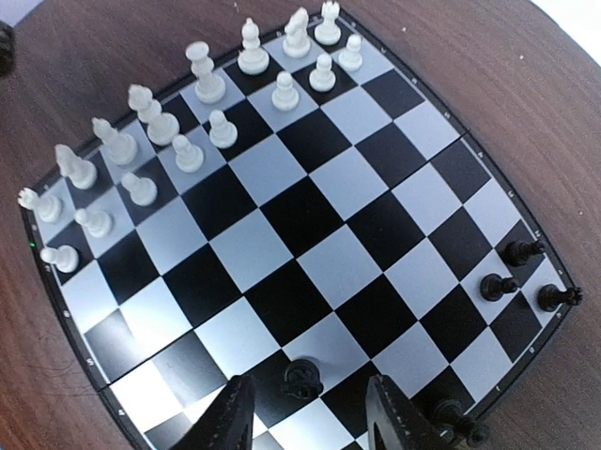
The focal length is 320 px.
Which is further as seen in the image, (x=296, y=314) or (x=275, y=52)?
(x=275, y=52)

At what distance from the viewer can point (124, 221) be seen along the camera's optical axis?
15.9cm

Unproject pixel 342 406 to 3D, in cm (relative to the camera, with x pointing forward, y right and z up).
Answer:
(14.0, 1.9, -9.2)

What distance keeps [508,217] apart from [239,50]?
204mm

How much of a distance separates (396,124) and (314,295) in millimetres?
110

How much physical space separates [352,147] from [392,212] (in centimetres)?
4.3

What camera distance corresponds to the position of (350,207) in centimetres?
16.5

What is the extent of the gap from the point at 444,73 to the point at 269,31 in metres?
0.135

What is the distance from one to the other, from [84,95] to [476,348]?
325 millimetres

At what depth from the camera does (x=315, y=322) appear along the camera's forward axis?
0.493 feet

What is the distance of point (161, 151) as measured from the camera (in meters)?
0.170

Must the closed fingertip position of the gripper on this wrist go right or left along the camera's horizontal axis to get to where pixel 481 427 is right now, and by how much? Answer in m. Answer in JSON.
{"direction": "right", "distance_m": 0.074}

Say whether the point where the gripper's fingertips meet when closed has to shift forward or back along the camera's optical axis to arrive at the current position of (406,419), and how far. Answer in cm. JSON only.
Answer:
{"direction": "back", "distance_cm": 2.7}

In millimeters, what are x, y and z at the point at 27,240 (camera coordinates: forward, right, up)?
(169, -200, -13)

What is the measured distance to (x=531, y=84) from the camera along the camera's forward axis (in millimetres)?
218

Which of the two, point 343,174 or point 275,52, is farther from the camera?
point 275,52

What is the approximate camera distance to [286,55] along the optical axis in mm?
189

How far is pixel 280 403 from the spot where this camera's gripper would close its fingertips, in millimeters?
60

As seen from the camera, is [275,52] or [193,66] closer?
[193,66]

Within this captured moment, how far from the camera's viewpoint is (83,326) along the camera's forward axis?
5.67 inches

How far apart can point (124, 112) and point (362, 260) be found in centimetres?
17.3

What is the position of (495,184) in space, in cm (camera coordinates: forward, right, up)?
(17.3, 11.8, 2.4)

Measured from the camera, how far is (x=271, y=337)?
0.148m

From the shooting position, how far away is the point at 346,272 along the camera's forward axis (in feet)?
0.514

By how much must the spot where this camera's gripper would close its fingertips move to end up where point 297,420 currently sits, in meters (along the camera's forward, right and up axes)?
(0.045, -0.006, -0.044)
